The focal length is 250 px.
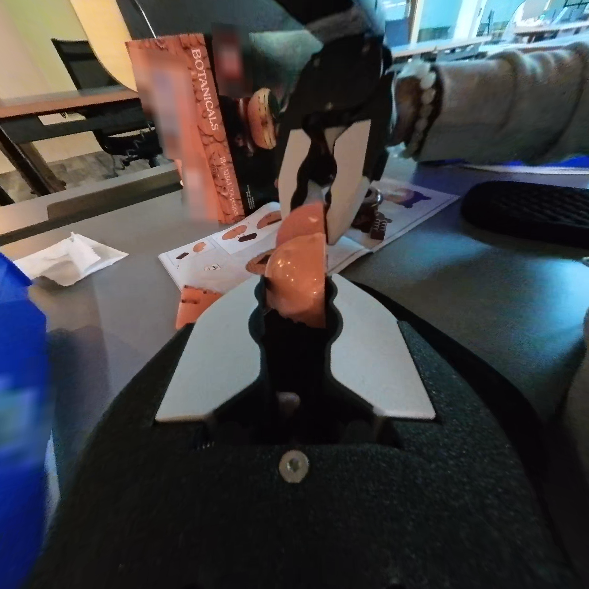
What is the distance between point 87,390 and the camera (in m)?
0.187

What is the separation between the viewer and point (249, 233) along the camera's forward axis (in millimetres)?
332

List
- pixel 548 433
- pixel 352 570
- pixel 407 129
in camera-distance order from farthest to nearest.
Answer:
pixel 407 129
pixel 548 433
pixel 352 570

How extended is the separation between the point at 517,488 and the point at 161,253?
35.4 cm

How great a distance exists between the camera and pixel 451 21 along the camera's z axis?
4061mm

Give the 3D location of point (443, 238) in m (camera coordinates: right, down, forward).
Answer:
(0.178, -0.067, 0.295)

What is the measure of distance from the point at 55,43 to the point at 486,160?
2723mm

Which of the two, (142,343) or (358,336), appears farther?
(142,343)

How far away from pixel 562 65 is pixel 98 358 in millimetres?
465

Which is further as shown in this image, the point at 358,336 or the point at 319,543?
the point at 358,336

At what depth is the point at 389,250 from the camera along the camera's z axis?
28.5cm

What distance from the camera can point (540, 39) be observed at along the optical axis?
3.468 metres

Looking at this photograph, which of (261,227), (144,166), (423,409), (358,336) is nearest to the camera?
(423,409)

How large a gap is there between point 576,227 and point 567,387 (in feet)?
0.644

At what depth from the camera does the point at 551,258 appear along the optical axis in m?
0.255

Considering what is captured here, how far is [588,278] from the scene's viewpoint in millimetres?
232

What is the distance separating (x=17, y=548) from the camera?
0.109m

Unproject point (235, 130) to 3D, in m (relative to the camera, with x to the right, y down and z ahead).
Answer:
(-0.071, -0.197, 0.298)

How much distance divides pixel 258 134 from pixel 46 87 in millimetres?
4744

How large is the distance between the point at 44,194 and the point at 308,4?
6.828ft

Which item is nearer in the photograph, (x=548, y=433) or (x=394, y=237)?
(x=548, y=433)

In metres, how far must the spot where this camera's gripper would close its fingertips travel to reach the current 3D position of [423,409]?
0.095

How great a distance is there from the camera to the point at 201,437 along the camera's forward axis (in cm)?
6.2

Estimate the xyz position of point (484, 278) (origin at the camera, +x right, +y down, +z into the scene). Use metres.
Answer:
(0.186, -0.015, 0.242)

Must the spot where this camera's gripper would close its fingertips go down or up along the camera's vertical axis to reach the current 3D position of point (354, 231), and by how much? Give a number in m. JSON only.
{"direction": "up", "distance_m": 0.073}

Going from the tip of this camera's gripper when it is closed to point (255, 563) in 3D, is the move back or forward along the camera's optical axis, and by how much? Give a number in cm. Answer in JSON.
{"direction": "back", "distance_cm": 10.6}

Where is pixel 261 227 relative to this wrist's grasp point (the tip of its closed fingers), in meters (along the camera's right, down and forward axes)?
(-0.045, -0.082, 0.192)
